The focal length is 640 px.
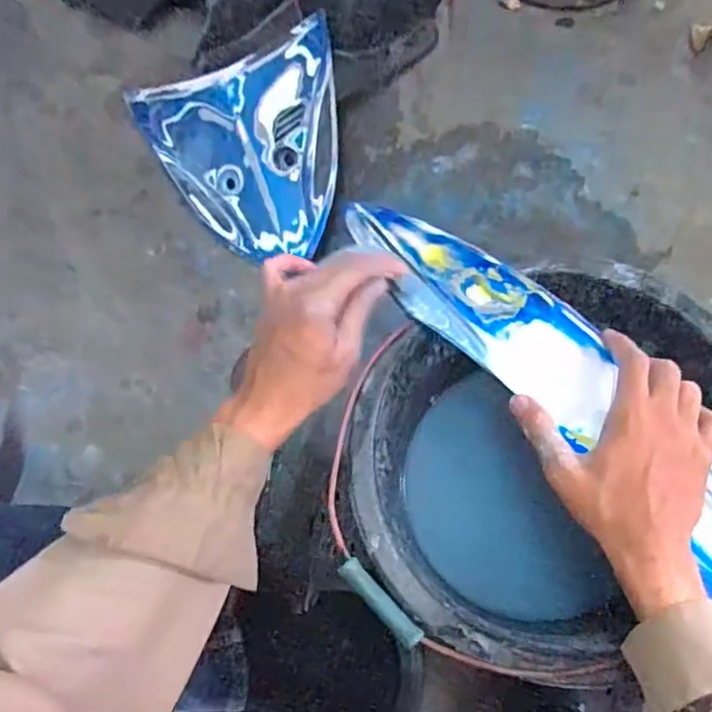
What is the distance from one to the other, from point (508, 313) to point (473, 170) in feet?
1.42

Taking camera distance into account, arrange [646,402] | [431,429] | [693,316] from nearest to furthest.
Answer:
1. [646,402]
2. [693,316]
3. [431,429]

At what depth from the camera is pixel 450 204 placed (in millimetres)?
853

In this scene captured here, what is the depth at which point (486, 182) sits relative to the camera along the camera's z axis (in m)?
0.85

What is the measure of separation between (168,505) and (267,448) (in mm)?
78

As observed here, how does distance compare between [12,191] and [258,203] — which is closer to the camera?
[258,203]

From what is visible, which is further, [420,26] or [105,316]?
[420,26]

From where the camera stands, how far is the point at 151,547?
384 millimetres

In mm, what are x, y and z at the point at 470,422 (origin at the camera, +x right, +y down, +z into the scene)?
(144, 85, 774)

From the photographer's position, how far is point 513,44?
0.94 metres

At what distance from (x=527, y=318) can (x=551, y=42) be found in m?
0.63

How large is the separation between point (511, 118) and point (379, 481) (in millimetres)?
623

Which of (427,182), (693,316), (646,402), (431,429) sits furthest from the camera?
(427,182)

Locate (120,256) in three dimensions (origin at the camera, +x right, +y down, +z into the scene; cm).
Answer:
(-28.5, -11.5, 84.3)

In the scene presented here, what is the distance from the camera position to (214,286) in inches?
31.55

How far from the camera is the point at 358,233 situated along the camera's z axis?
0.58 meters

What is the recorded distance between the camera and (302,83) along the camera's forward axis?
84.5 cm

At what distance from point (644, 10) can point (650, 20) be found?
21mm

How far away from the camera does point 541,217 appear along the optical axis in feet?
2.76

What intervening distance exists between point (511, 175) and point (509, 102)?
5.24 inches

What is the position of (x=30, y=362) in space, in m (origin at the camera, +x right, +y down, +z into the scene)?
(-0.381, 0.015, 0.803)

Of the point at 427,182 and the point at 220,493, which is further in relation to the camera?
the point at 427,182

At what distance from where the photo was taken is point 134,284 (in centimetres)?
83.0
